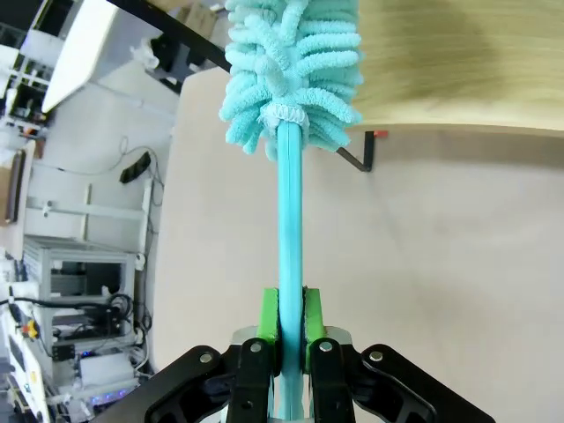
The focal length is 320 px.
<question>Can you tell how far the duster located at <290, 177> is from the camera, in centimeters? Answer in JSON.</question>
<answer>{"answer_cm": 12.4}</answer>
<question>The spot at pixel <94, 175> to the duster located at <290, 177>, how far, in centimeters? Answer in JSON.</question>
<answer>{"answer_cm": 288.7}</answer>
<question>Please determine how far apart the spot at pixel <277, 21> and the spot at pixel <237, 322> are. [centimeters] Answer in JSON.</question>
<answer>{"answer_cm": 43.6}</answer>
